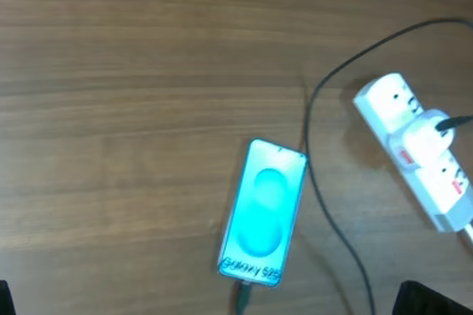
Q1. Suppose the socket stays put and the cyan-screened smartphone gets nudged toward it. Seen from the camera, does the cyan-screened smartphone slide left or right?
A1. Right

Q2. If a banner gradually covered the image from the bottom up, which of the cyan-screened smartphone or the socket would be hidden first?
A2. The cyan-screened smartphone

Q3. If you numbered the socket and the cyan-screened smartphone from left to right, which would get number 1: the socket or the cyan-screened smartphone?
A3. The cyan-screened smartphone

